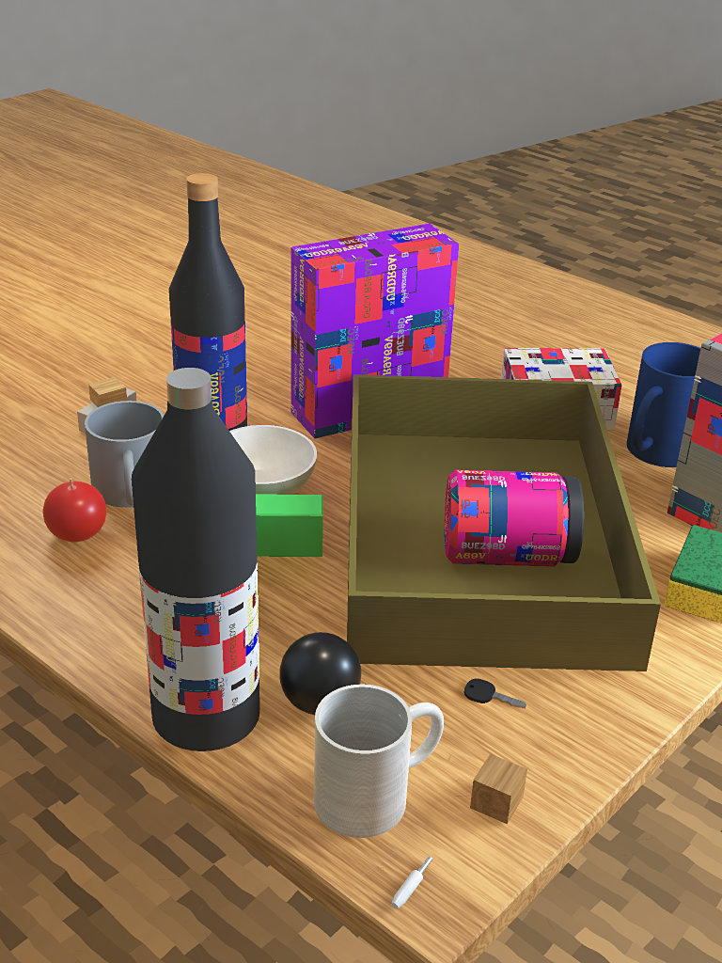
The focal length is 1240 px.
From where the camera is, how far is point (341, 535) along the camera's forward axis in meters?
1.22

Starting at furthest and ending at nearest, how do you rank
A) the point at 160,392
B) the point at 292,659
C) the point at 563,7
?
the point at 563,7, the point at 160,392, the point at 292,659

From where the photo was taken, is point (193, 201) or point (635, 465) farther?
point (635, 465)

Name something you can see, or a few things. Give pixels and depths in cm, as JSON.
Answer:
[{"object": "jar", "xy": [512, 518], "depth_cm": 112.7}, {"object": "bottle", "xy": [210, 306], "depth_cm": 122.1}]

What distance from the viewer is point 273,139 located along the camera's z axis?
4.07 m

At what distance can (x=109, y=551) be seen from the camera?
1.19 m

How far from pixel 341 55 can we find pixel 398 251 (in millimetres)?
3024

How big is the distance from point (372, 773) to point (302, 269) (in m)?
0.60

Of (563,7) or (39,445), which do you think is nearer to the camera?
(39,445)

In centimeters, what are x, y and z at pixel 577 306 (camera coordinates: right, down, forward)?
(29.4, -23.8, 167.6)

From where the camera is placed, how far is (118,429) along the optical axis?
1284 millimetres

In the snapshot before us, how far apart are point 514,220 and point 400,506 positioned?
3.09 metres

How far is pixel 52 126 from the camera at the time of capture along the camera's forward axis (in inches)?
88.02

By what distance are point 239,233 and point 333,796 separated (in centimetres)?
113.9

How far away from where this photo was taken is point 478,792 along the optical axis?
922 millimetres

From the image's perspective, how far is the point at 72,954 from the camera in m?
1.78

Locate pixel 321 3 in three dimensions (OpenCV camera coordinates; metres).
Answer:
(-0.128, -1.527, 3.946)

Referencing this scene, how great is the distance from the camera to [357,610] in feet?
3.39
